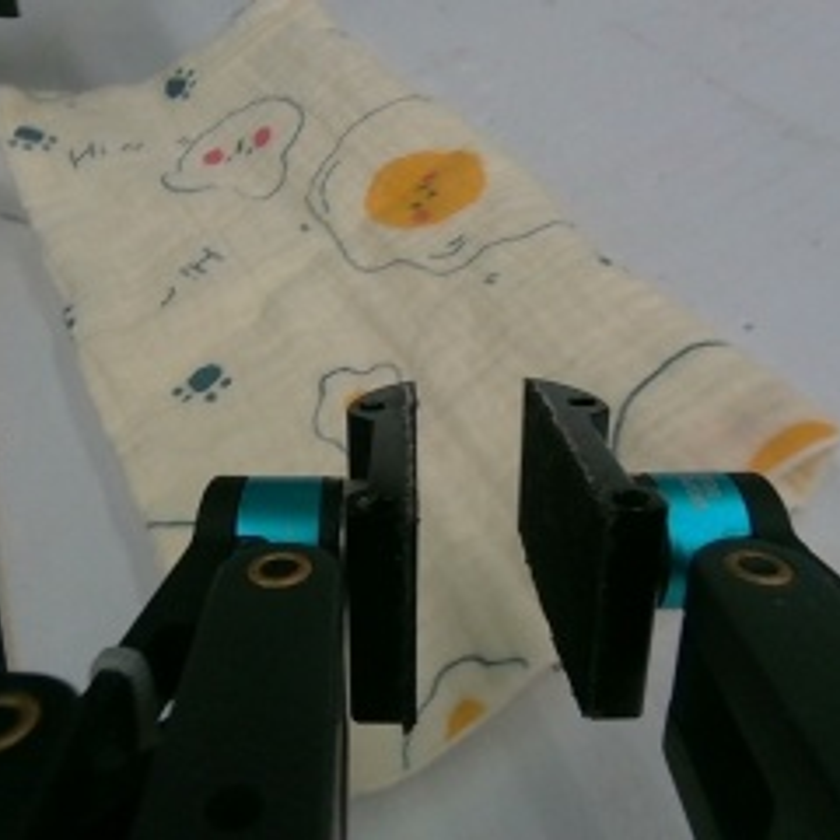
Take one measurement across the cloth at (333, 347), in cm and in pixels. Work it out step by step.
True size: about 14.1 cm
Edges: (140, 505), (533, 184)
Size in the image = sqrt((533 - 140)^2 + (505 - 184)^2) = 507 px
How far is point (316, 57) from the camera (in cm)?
27.7
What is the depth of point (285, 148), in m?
0.27
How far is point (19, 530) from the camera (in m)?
0.20
